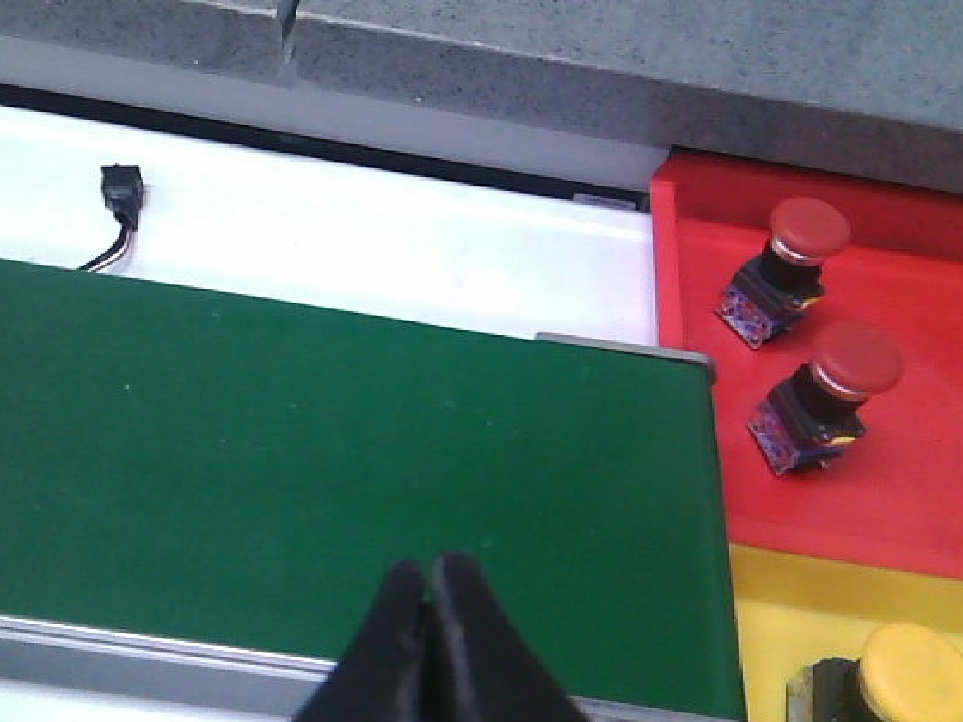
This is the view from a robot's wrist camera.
(1) Which direction, right or left, takes the gripper farther from the red tray seen at (896, 502)?
Solution: left
(2) would the gripper's fingertips end up beyond the yellow button seen at (919, 686) after going 100 millimeters forward? (Y/N)
Solution: N
(3) Which direction in the image, down or up, should the red tray seen at (896, 502) be moved toward the red button seen at (807, 224)?
Solution: up
(4) With respect to the picture, does the yellow button seen at (919, 686) head down or up to reach the red tray seen at (896, 502)?
Solution: up
(5) gripper moves left: farther from the yellow button seen at (919, 686)? (Y/N)
Solution: Y
